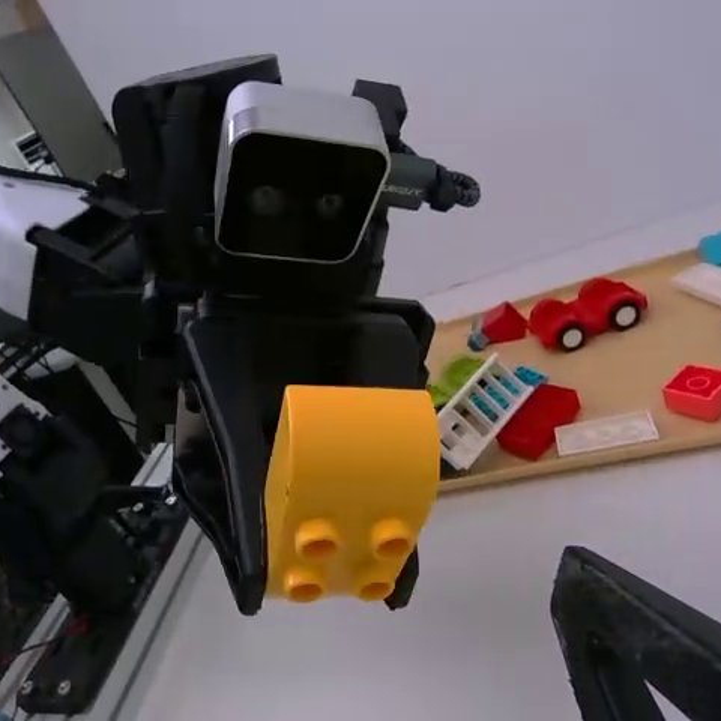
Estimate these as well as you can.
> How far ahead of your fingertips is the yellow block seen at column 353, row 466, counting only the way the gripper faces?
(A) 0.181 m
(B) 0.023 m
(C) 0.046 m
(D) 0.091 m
B
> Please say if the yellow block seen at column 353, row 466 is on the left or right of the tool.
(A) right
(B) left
A
